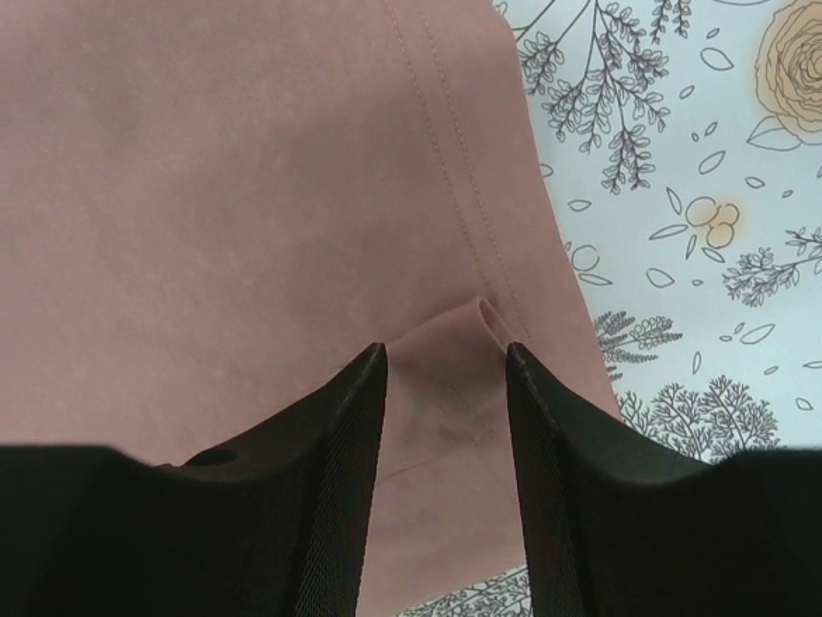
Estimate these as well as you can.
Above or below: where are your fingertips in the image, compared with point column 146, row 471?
Above.

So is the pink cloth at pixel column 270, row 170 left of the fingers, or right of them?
Left.

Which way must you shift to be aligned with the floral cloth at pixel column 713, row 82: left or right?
Right.

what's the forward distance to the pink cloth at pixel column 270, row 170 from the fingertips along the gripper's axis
1.4 in.

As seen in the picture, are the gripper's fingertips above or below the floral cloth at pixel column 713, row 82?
Below.

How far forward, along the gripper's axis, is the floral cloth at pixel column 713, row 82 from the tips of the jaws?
2.4 in.

